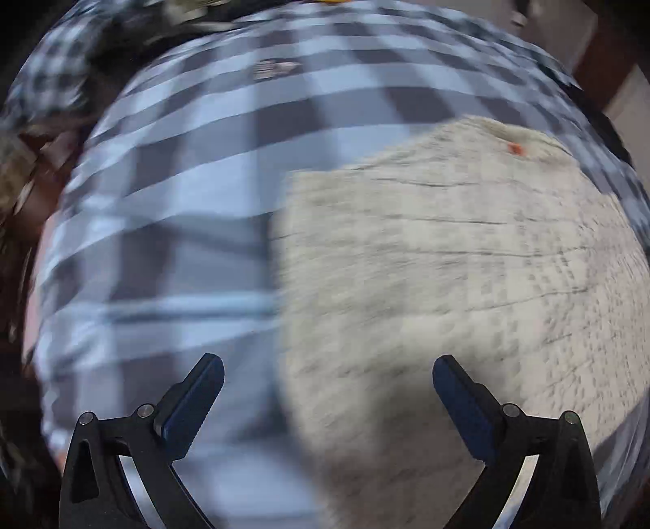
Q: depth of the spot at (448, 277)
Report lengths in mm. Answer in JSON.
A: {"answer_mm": 150}
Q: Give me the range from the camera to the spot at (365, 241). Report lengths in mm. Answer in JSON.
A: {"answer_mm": 156}
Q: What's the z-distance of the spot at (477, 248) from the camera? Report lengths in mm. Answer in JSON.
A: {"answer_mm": 156}
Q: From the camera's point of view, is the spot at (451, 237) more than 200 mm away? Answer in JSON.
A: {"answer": false}
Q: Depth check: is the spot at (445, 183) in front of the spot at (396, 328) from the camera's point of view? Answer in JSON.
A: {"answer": false}
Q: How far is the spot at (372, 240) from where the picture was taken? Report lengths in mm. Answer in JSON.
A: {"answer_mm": 156}
